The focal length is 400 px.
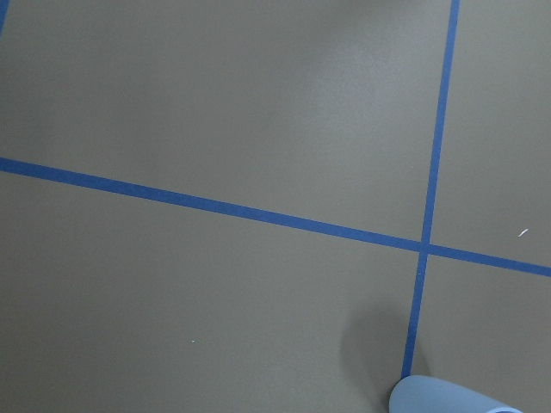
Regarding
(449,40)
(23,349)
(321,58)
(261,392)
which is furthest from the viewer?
(449,40)

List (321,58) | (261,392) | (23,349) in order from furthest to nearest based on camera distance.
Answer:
(321,58), (261,392), (23,349)

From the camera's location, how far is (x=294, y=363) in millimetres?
352

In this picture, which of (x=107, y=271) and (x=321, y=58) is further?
(x=321, y=58)

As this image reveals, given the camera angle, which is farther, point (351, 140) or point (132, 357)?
point (351, 140)

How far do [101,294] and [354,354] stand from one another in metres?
0.226

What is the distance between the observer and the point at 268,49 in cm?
35.5

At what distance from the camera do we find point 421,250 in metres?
0.392

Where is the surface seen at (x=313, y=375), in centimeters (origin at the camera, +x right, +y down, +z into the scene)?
(3.4, 14.9, 35.7)

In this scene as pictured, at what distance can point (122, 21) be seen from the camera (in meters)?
0.321

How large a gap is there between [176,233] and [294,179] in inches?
4.43

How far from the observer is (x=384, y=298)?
0.379m

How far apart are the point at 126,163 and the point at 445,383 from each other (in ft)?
1.076

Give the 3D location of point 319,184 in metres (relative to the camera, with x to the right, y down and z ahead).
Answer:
(0.040, -0.022, 0.364)

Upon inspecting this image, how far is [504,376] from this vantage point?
0.415 meters

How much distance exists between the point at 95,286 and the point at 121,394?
88 mm

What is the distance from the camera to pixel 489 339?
0.411 metres

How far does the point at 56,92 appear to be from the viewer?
1.004 feet

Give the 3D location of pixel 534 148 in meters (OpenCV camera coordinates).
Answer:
(0.282, -0.066, 0.436)

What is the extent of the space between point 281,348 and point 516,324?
0.259m

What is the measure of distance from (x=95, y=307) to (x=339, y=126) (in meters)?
0.257

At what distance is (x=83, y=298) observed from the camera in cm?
30.7

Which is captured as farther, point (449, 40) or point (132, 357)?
point (449, 40)
